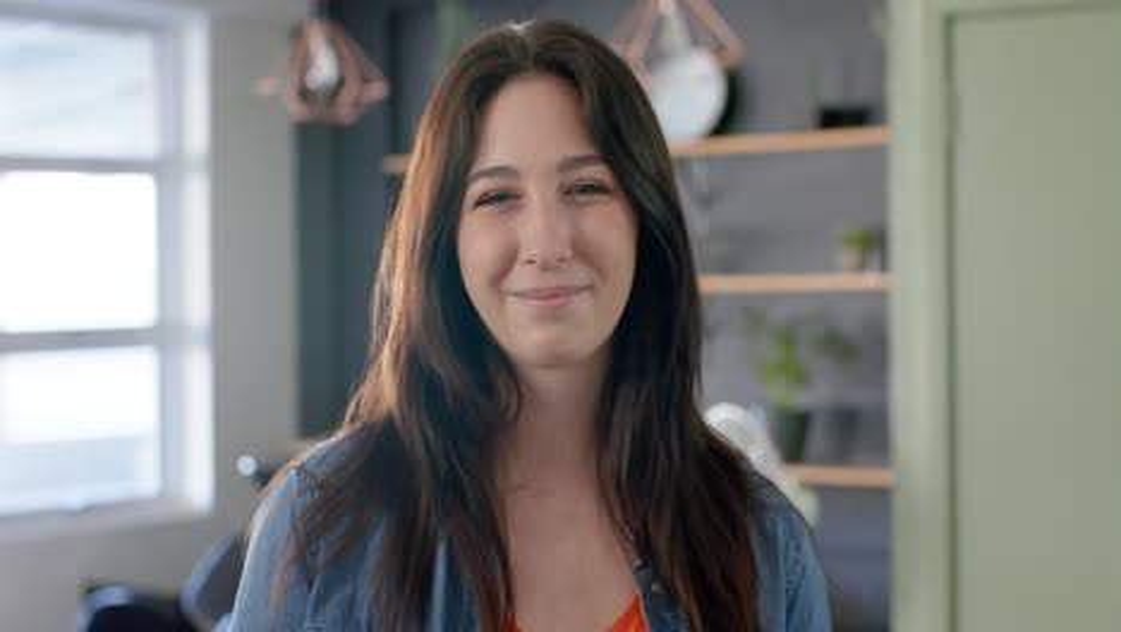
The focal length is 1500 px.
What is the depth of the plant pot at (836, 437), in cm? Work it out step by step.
Endpoints: (834, 404), (834, 463)
Real size ≈ 18.4 cm
Size in the image = 463 − 404 = 59 px
Distance = focal length × real size ÷ size in the image = 1500 × 18.4 ÷ 59 = 467.8 cm
